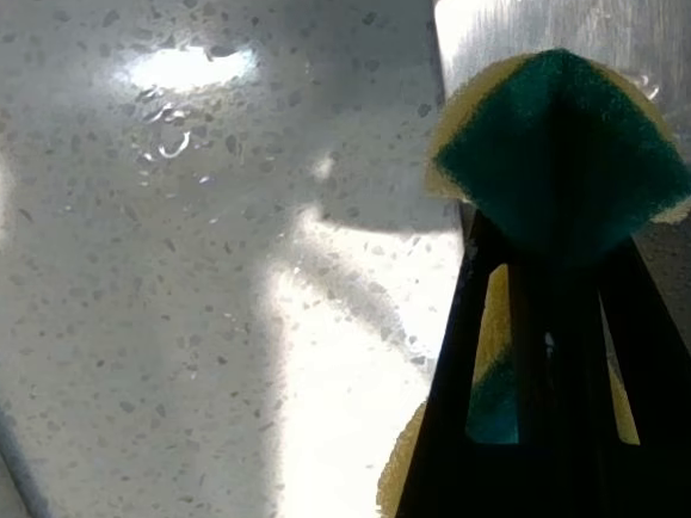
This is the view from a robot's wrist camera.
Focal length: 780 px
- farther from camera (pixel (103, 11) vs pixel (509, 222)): Pixel (103, 11).
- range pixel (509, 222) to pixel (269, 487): 8.0 in.
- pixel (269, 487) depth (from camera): 11.0 in.
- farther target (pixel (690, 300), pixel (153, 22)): Pixel (690, 300).
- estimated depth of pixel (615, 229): 3.8 in.
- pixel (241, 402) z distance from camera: 10.4 in.
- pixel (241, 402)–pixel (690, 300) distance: 8.9 in.
